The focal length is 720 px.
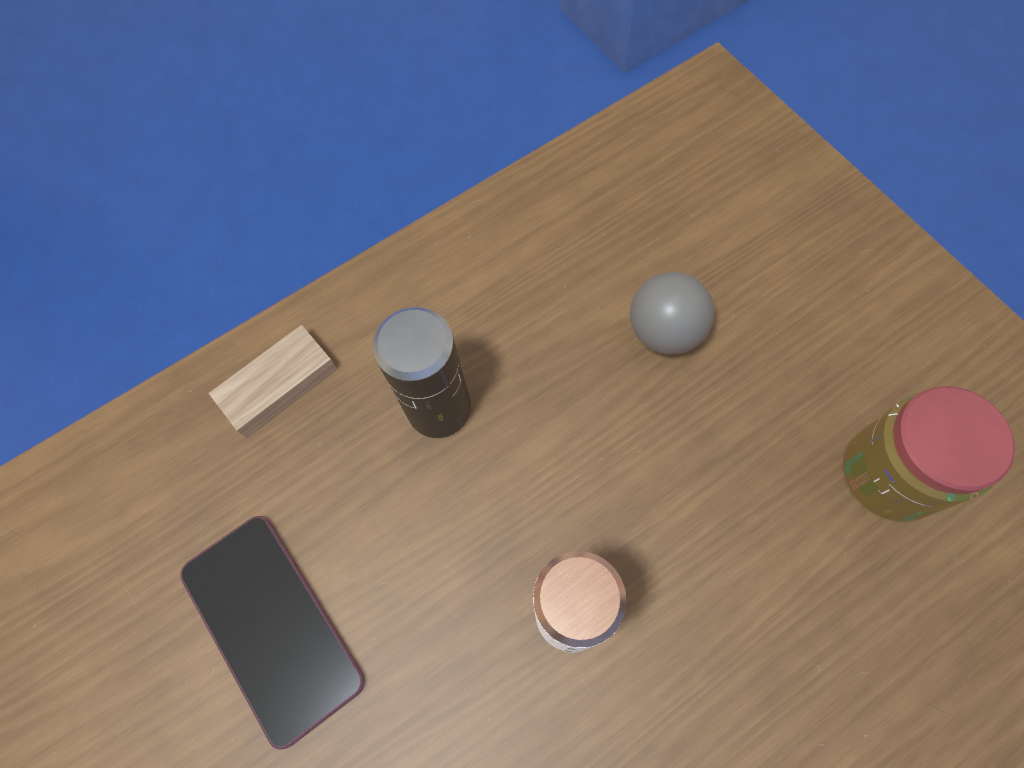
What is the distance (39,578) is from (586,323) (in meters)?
0.479

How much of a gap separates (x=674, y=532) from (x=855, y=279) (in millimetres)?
278

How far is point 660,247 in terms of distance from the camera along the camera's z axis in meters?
0.641

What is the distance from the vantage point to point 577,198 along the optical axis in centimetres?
66.4

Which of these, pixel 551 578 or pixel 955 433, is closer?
pixel 551 578

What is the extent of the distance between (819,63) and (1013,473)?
120.3 centimetres

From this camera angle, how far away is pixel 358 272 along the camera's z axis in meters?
0.644

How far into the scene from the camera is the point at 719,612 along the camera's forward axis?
526mm

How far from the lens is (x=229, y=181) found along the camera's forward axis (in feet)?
4.691

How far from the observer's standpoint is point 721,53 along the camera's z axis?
0.721m

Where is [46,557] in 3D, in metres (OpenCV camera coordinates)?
(-0.364, 0.136, 0.561)

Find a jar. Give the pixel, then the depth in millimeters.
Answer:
[929,454], 463 millimeters

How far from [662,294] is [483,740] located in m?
0.349

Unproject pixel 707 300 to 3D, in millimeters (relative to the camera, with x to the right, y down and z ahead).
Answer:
(152, -65, 556)

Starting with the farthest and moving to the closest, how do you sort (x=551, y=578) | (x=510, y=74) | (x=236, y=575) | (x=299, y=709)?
1. (x=510, y=74)
2. (x=236, y=575)
3. (x=299, y=709)
4. (x=551, y=578)

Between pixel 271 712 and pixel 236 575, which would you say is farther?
pixel 236 575

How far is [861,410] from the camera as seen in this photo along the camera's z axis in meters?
0.578

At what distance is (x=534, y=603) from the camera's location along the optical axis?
16.07 inches

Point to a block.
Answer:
(273, 382)
